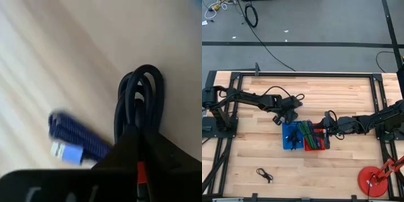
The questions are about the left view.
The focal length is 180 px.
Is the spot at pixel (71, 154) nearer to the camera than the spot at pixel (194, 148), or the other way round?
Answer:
spot at pixel (194, 148)
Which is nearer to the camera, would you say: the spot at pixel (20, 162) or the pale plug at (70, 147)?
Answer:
pale plug at (70, 147)
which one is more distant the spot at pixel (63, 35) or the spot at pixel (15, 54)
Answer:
spot at pixel (15, 54)
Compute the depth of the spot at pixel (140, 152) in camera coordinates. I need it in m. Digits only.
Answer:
0.089
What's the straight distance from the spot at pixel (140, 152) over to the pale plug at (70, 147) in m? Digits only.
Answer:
0.075
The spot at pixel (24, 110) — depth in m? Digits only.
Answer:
0.201
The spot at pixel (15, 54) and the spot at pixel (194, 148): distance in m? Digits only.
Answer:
0.185
